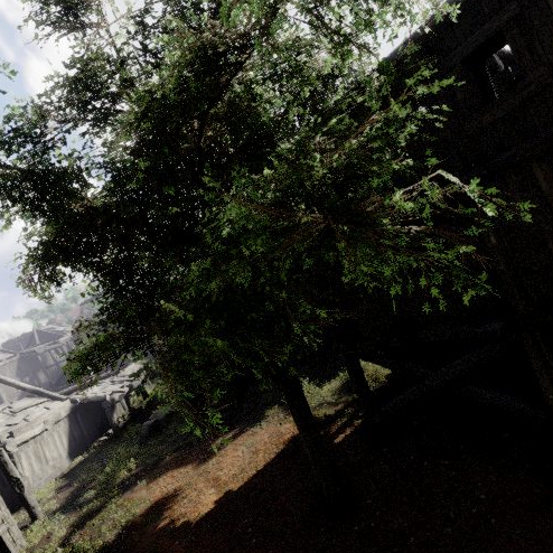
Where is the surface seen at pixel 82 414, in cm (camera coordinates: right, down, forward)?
(-1230, 874, 2108)

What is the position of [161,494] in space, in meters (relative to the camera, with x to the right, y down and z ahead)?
(-4.16, 7.84, 12.09)

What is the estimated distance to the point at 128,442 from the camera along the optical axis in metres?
18.3

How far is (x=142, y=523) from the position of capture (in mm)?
10778

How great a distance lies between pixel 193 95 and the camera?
4222 millimetres

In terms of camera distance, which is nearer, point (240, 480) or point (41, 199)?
point (41, 199)

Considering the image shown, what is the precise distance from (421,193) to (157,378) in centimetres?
2931

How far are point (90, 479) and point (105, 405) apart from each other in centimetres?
574

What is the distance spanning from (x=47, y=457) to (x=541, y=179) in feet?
74.9

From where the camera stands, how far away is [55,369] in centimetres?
4634

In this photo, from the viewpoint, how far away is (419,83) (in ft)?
24.6

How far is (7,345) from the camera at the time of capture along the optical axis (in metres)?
64.8

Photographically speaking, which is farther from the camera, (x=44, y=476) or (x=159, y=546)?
(x=44, y=476)

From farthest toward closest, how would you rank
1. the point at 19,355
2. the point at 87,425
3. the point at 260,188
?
the point at 19,355, the point at 87,425, the point at 260,188

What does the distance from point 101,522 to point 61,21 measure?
47.1 feet

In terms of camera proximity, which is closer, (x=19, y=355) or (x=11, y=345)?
(x=19, y=355)

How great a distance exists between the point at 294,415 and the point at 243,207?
19.8ft

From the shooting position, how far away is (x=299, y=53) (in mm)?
4331

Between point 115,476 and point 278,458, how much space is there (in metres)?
8.46

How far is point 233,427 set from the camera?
15524 mm

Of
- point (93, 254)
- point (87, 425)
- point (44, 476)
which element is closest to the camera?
point (93, 254)

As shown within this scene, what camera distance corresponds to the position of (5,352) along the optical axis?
42.3 meters

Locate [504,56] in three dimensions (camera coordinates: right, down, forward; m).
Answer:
(6.31, -6.12, 11.08)
